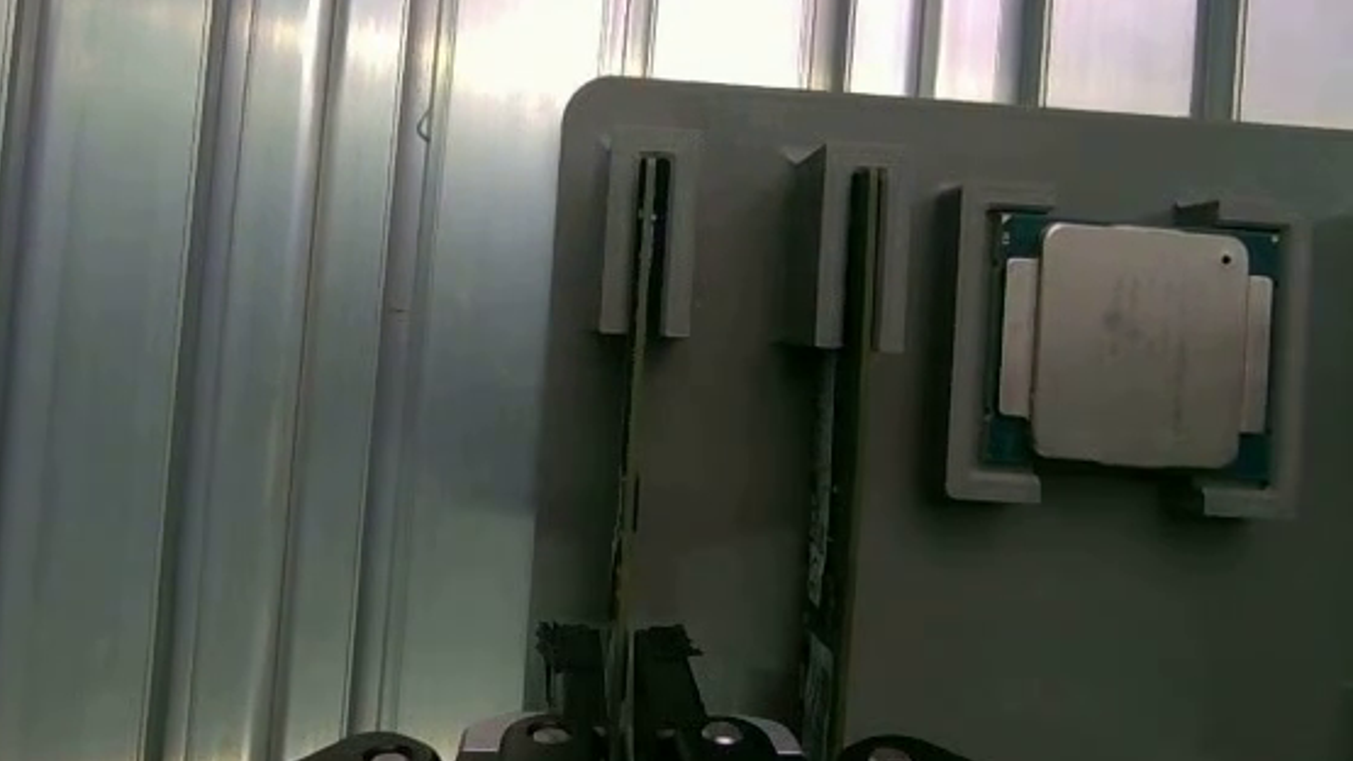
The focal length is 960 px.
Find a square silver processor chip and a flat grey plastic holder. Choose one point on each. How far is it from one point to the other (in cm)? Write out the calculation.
Square silver processor chip: pixel (1139, 342), depth ≈ 17.1 cm
Flat grey plastic holder: pixel (744, 532), depth ≈ 18.2 cm
Gap across the image ≈ 7.8 cm
Depth gap = 18.2 − 17.1 = 1.1 cm
Total distance = √(gap across the image² + depth gap²) = √(7.8² + 1.1²) = 7.9 cm
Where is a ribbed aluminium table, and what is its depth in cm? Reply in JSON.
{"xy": [162, 310], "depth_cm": 19.0}
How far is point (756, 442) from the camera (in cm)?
18.2
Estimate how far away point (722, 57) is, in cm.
19.2
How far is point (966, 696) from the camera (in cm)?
18.1
